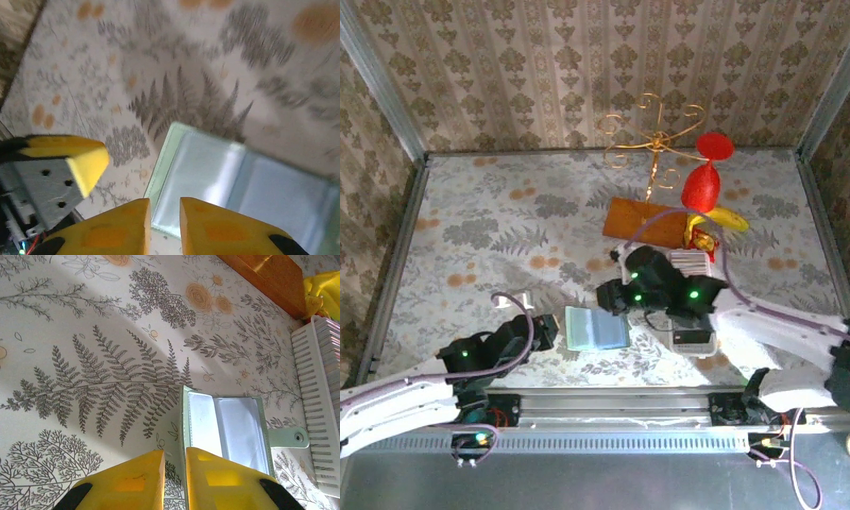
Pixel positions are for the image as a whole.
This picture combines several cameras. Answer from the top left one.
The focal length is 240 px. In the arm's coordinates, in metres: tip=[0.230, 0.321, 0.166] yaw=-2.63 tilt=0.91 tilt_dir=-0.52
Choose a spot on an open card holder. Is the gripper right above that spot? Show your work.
Open card holder: at (242, 185)
Going straight down, the gripper lands at: (258, 197)
Gap right in the picture ≈ -0.012 m
Gap up in the picture ≈ 0.011 m
Picture right, in the arm's axes = (cos(yaw), sin(yaw)) = (cos(-2.63), sin(-2.63)) = (-0.872, -0.490)
Picture up, in the arm's axes = (-sin(yaw), cos(yaw)) = (0.490, -0.872)
Move = gap right × picture right + gap up × picture up = -0.012 × (-0.872, -0.490) + 0.011 × (0.490, -0.872) = (0.016, -0.004) m
Goal = tip + move = (0.230, 0.321) + (0.016, -0.004) = (0.246, 0.317) m
Length of the move = √(0.016² + (-0.004)²) = 0.016 m
Lined up (within 0.02 m)? 0.016 < 0.02, so yes
